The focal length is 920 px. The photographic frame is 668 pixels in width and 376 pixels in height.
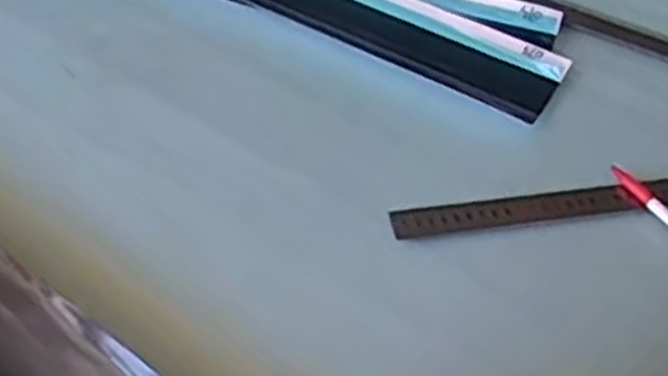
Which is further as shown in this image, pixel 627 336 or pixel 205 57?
pixel 205 57

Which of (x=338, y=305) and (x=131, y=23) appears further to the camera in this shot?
(x=131, y=23)

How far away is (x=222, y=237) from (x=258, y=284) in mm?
44

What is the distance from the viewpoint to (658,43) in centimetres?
86.7

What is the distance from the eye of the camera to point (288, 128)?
73.9 centimetres

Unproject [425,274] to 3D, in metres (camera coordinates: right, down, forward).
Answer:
(0.065, 0.061, 0.659)

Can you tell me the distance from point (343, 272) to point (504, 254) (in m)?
0.12

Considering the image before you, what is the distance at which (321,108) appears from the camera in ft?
2.47

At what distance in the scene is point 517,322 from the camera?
0.65 metres

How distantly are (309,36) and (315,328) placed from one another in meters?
0.27

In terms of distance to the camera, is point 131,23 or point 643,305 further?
point 131,23

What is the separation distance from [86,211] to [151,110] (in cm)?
9.9

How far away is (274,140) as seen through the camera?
0.73 metres

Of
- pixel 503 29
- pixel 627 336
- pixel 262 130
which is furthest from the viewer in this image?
pixel 503 29

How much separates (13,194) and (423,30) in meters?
0.38

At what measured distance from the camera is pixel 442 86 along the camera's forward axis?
2.510 ft

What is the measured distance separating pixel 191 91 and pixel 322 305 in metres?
0.22

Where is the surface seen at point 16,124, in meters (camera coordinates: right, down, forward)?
(-0.251, -0.050, 0.732)

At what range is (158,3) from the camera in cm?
81.7

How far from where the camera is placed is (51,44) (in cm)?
78.5

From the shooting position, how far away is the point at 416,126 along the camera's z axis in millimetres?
766

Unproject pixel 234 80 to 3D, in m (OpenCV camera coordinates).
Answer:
(-0.084, -0.091, 0.776)

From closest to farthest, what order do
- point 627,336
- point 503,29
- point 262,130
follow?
point 627,336, point 262,130, point 503,29
